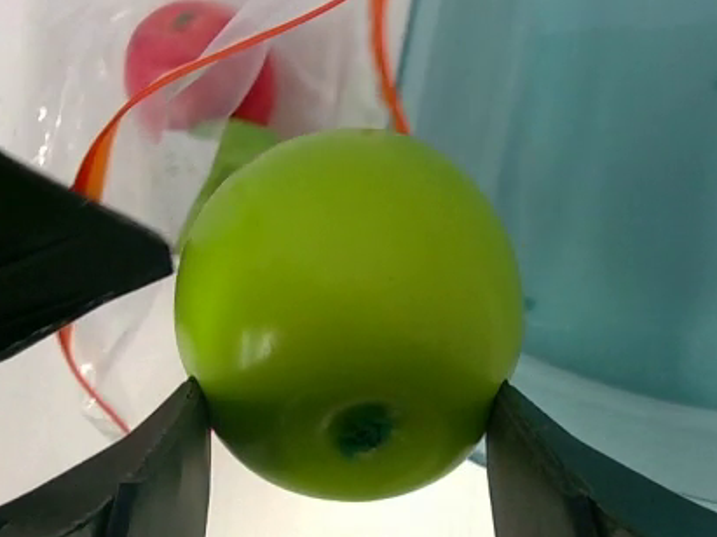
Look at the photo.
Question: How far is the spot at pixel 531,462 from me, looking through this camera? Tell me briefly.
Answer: The depth of the spot at pixel 531,462 is 10.2 cm.

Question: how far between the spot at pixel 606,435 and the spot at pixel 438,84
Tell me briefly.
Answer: Going straight from the spot at pixel 606,435 to the spot at pixel 438,84 covers 20.0 cm.

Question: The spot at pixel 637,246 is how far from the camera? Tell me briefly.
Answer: Looking through the camera, the spot at pixel 637,246 is about 33.0 cm away.

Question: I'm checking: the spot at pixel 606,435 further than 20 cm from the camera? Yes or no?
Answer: Yes.

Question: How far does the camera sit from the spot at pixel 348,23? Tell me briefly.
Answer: The camera is separated from the spot at pixel 348,23 by 39.0 cm.

